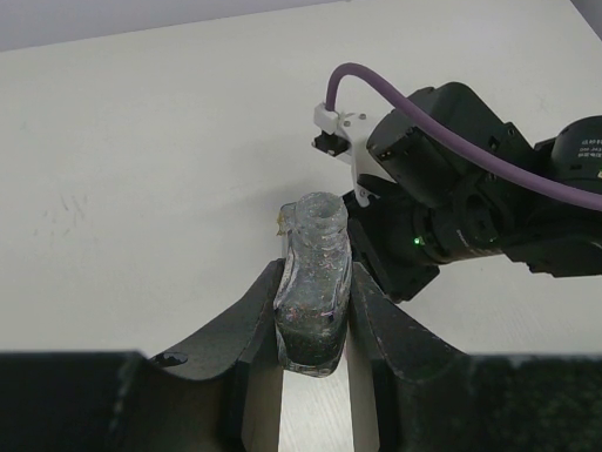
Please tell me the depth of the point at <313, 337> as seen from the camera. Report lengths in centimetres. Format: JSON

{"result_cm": 11.1}

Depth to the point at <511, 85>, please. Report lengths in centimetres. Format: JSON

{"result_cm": 65.7}

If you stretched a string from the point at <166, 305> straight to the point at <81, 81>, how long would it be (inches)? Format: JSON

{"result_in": 11.6}

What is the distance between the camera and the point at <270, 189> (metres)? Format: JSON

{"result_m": 0.531}

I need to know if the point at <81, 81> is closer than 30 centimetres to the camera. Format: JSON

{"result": false}

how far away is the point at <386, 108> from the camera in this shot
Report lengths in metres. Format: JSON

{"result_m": 0.605}

